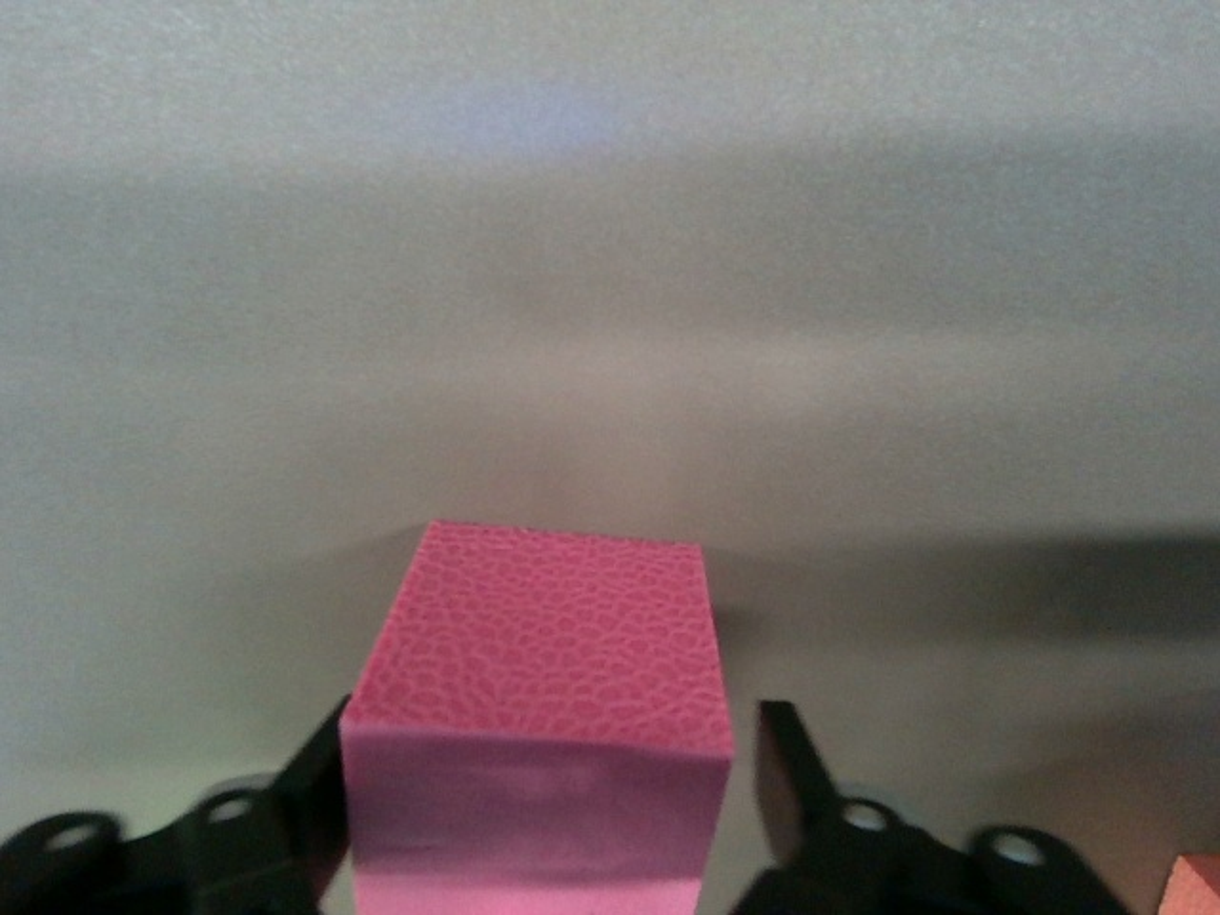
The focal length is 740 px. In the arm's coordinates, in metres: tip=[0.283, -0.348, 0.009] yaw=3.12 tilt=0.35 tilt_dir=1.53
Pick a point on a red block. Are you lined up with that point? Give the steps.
Red block: at (542, 723)
Where the gripper would land: (574, 685)
Gap right in the picture ≈ 0.000 m
Gap up in the picture ≈ 0.042 m, after correcting for the viewing angle (in raw pixels, the point is below the landing spot)
Picture right, in the arm's axes = (cos(yaw), sin(yaw)) = (cos(3.12), sin(3.12)) = (-1.000, 0.022)
Picture up, in the arm's axes = (-sin(yaw), cos(yaw)) = (-0.022, -1.000)
Move = gap right × picture right + gap up × picture up = 0.000 × (-1.000, 0.022) + 0.042 × (-0.022, -1.000) = (-0.001, -0.042) m
Target = tip + move = (0.283, -0.348) + (-0.001, -0.042) = (0.282, -0.390) m
Length of the move = √((-0.001)² + (-0.042)²) = 0.042 m
Lined up (within 0.02 m)? 0.042 ≥ 0.02, so no
